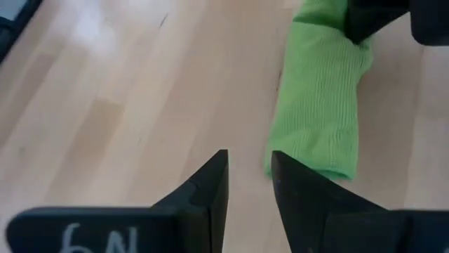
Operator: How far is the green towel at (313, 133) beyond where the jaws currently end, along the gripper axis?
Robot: Around 7.4 cm forward.
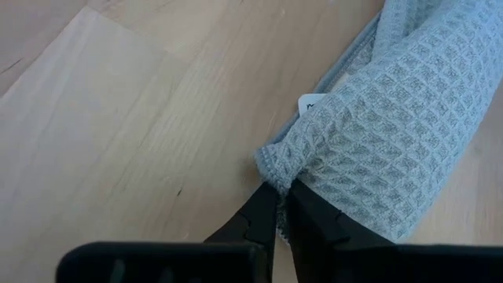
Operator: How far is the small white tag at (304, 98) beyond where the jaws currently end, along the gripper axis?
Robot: Around 2.4 cm forward.
